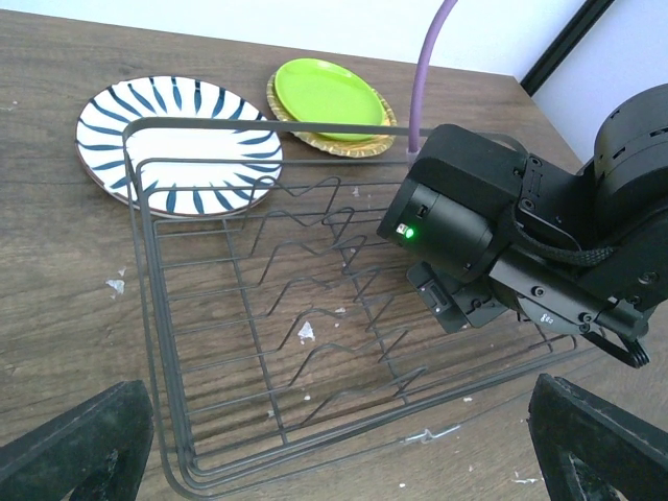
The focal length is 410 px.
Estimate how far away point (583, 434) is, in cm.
7.4
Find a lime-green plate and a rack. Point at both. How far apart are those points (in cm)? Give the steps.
Lime-green plate: pixel (318, 91), depth: about 54.6 cm
Rack: pixel (261, 402), depth: about 32.2 cm
Difference across the image: about 33.7 cm
Depth difference = 54.6 - 32.2 = 22.4 cm
Straight-line distance = sqrt(difference across the image^2 + depth difference^2) = sqrt(33.7^2 + 22.4^2) = 40.5 cm
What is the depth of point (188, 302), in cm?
34.6
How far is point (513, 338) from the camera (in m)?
0.449
